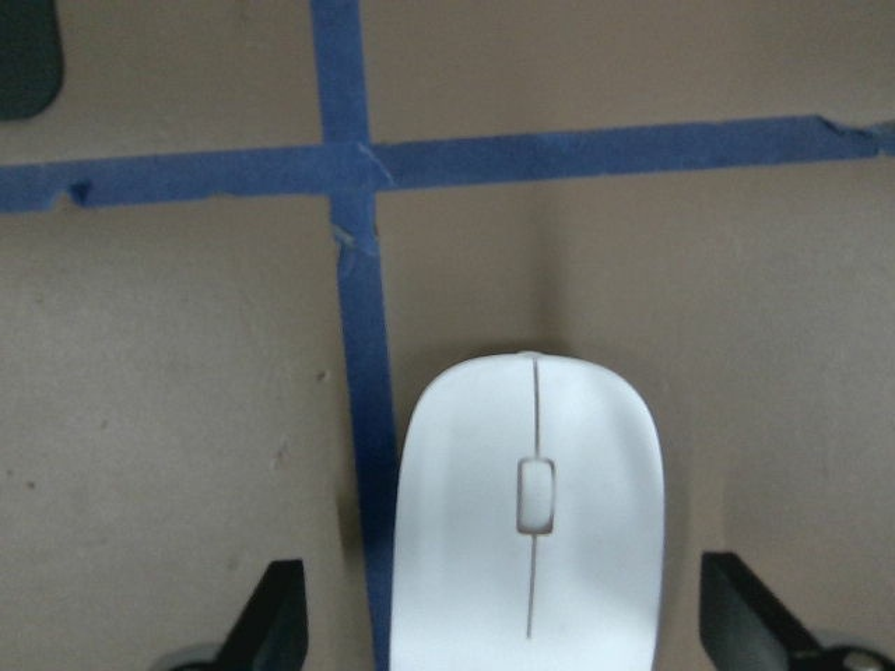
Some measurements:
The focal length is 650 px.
How far left or right should I steer the arm to line up with the mouse near 529,517?
0.006 m right
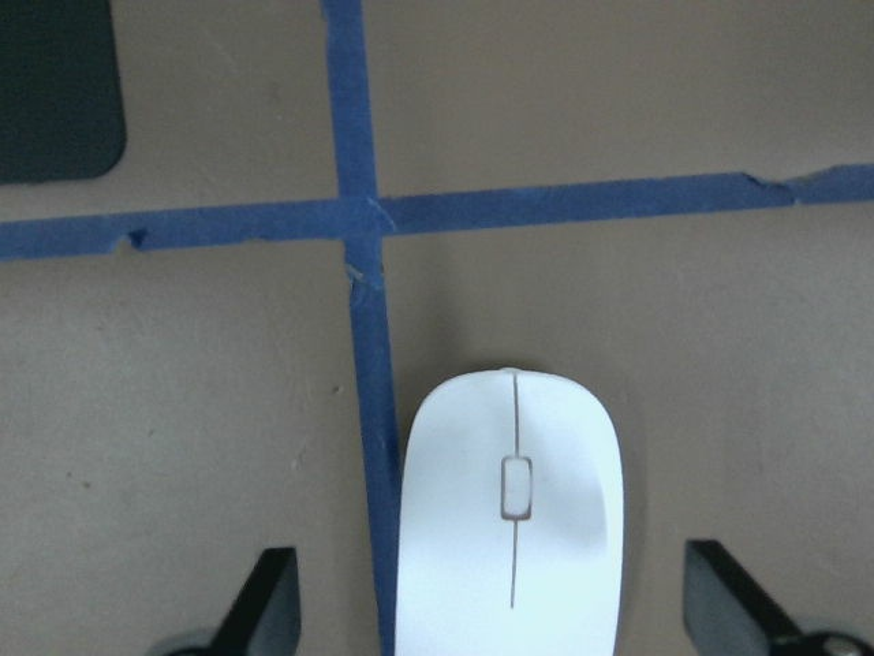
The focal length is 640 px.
How far left or right should I steer the arm to line up with the mouse near 511,540?
0.007 m right
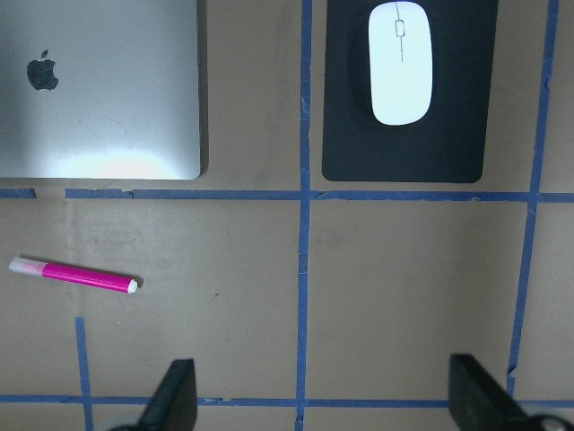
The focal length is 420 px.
How far left or right should I steer the arm to line up with the mouse near 399,29?
0.089 m right
